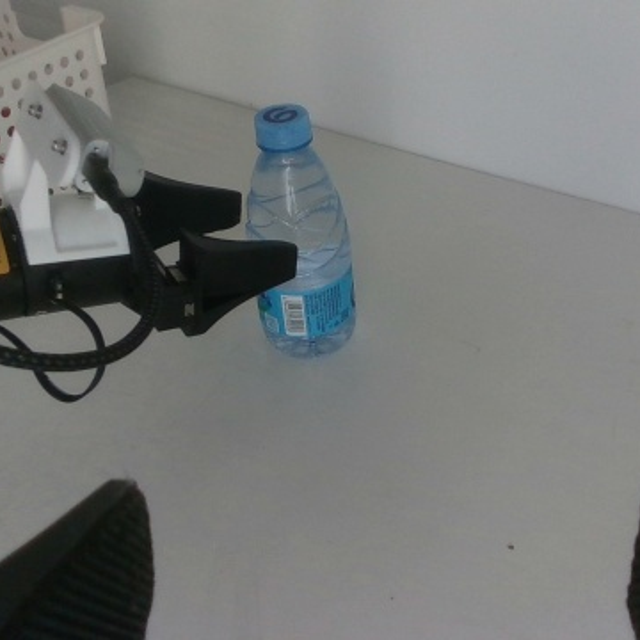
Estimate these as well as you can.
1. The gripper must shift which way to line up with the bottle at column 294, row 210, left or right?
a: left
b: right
a: left
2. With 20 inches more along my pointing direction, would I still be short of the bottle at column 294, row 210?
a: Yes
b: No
b: No
